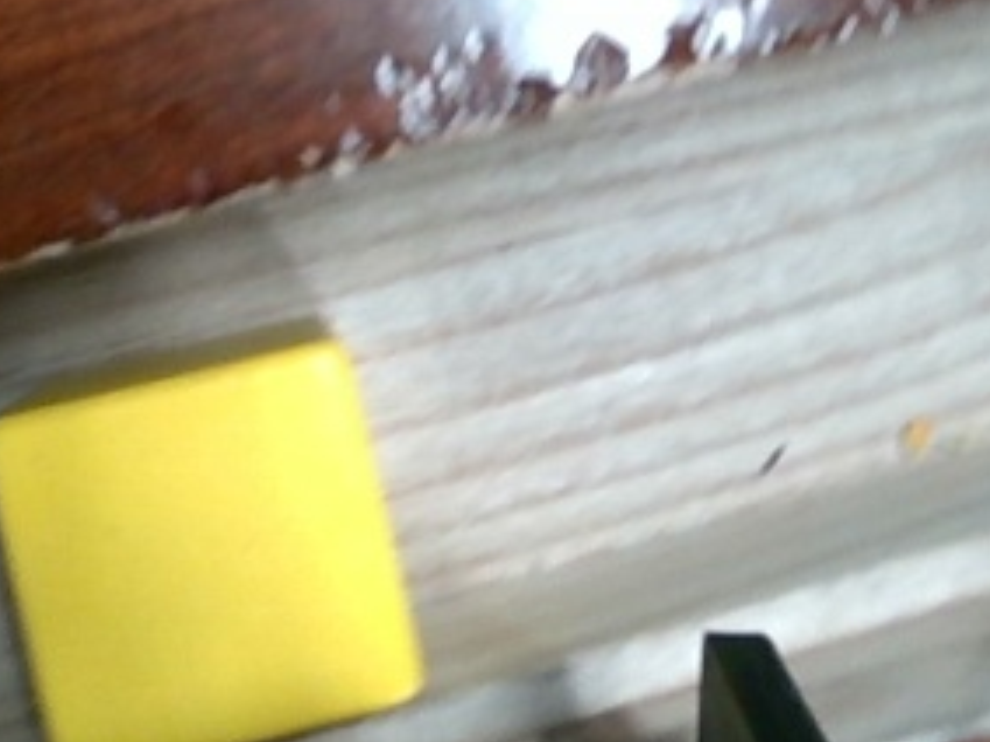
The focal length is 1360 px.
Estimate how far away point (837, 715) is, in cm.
18.4
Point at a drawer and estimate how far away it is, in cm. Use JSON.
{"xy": [851, 274], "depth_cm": 24.1}
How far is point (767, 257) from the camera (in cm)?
24.0
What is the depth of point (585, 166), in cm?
23.7
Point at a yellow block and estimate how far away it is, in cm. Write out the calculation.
Pixel: (194, 554)
Edges: (11, 598), (386, 511)
Size in the image = √((386 - 11)² + (598 - 511)²) = 385 px
Physical size ≈ 5.1 cm
Distance from the camera = focal length × physical size / size in the image = 1360 × 5.1 / 385 = 18.0 cm
